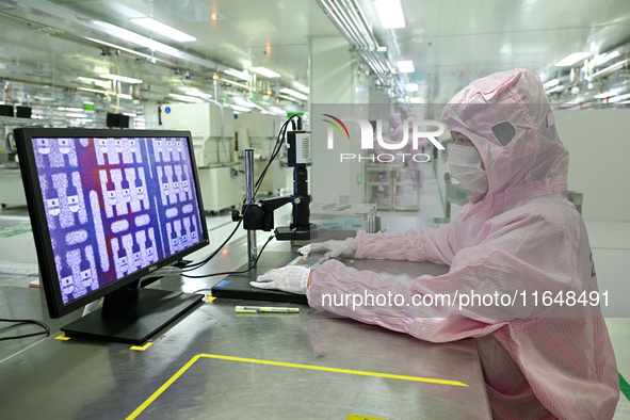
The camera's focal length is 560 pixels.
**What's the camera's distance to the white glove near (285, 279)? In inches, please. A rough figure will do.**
49

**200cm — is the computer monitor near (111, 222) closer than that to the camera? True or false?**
True

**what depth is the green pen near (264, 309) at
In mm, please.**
1171

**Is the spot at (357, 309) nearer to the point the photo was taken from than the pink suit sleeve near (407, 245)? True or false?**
True

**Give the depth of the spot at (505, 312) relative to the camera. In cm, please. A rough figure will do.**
106

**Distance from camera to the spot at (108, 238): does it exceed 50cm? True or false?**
True

